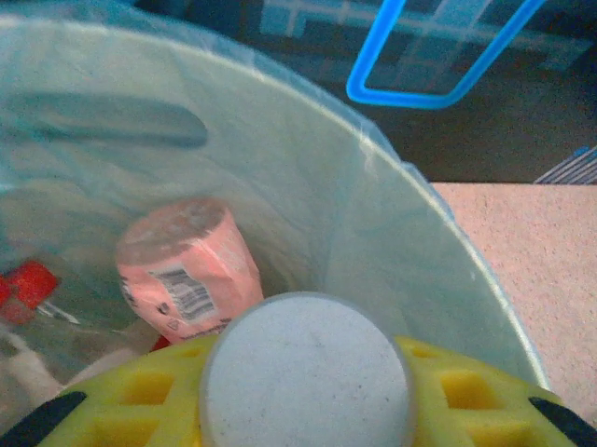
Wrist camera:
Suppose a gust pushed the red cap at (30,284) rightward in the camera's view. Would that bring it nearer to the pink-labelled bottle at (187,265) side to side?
yes
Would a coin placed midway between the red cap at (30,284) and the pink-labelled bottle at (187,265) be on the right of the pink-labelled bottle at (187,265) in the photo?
no
